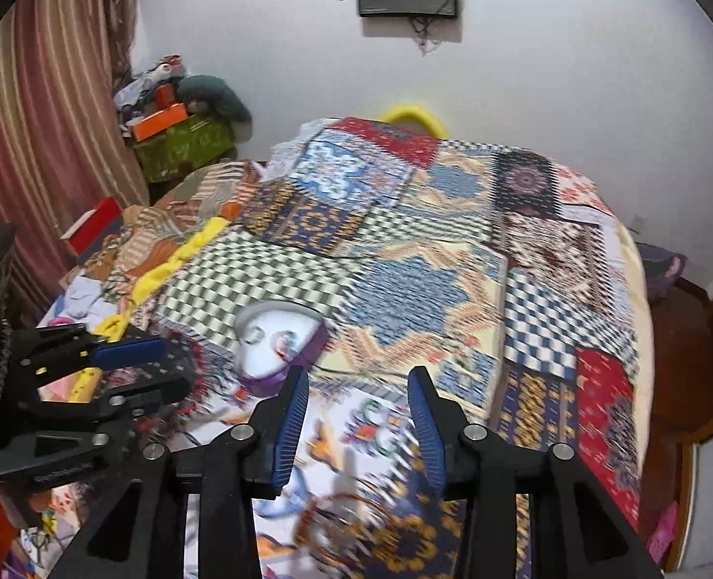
Taking depth into account, what's the distance between point [401, 476] and the box at [315, 342]? Use a full sentence.
In the real scene, point [401, 476] and the box at [315, 342] are separated by 6in, point to point.
How far off is point [502, 243] from point [177, 153]? Use a full sentence.
Point [502, 243] lies at a distance from point [177, 153] of about 59in.
What's the length of the vector from point [421, 88] to point [266, 468]? Use a full sentence.
From point [421, 88] to point [266, 468] it is 55in.
Which one is less deep in the scene, point [223, 147] or point [421, 88]? Use a full sentence.
Between point [223, 147] and point [421, 88], the one that comes first in depth is point [421, 88].
Pick the farther one: point [177, 153] or the box at [315, 342]. Use a full sentence.
From the camera's viewpoint, the farther of point [177, 153] and the box at [315, 342] is point [177, 153].
